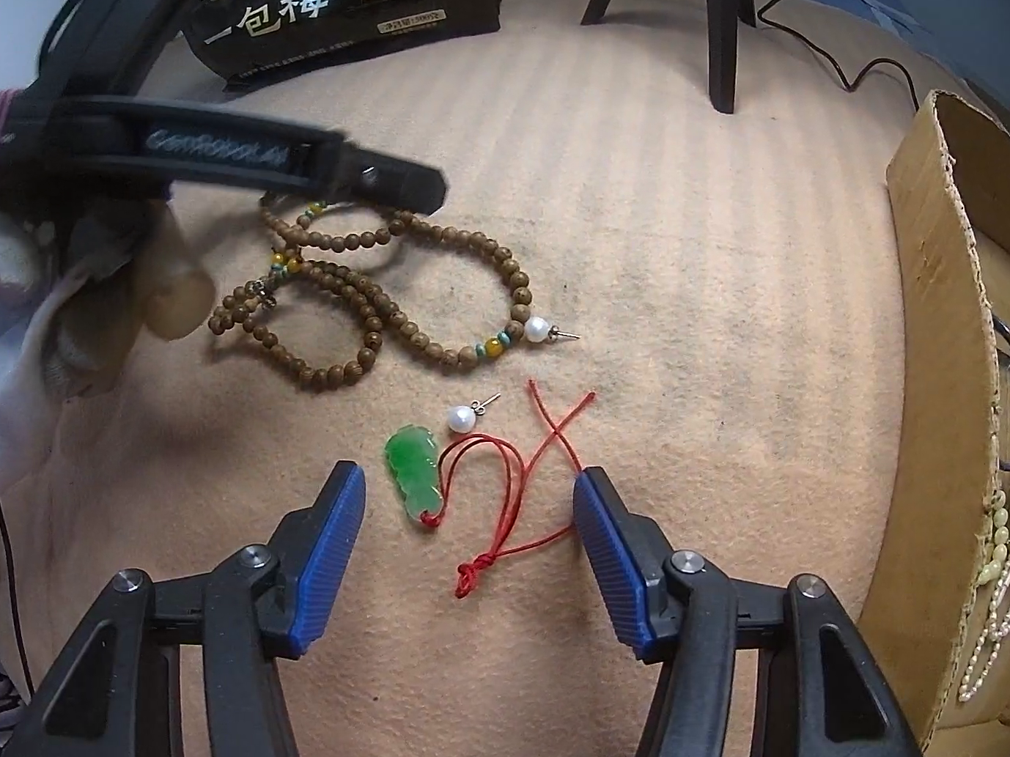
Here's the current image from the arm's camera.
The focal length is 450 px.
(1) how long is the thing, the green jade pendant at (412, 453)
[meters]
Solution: 0.030
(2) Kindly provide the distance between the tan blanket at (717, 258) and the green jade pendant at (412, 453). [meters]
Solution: 0.131
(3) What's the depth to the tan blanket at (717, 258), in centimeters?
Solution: 14.8
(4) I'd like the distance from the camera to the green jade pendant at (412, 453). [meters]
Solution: 0.144
